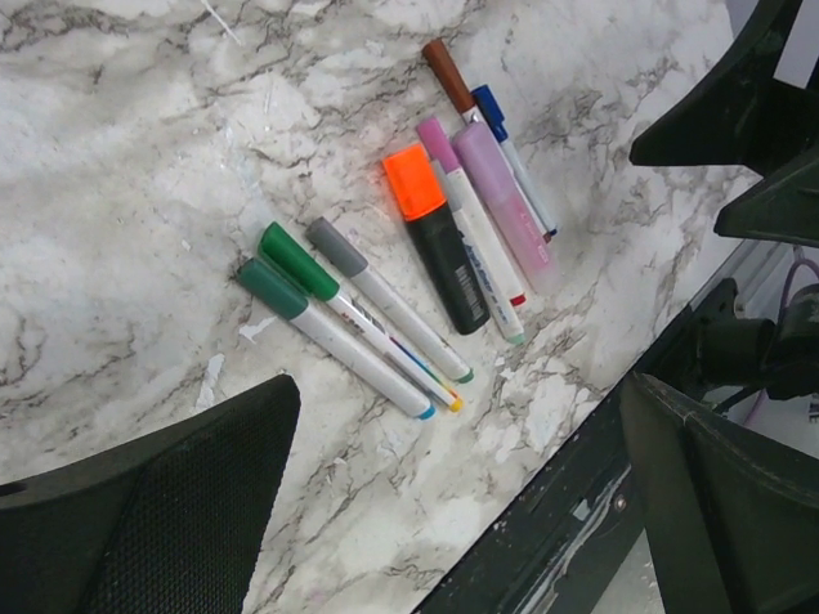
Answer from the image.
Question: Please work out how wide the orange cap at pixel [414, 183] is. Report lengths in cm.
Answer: Around 2.4cm.

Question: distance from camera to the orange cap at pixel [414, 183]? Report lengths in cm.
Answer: Around 28.6cm.

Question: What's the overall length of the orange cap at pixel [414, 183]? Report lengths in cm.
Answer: Around 3.4cm.

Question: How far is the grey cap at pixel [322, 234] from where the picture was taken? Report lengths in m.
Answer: Around 0.259m.

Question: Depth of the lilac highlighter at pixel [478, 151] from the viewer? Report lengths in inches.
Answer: Around 12.4in.

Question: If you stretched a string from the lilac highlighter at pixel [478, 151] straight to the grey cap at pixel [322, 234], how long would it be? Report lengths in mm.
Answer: Around 107mm.

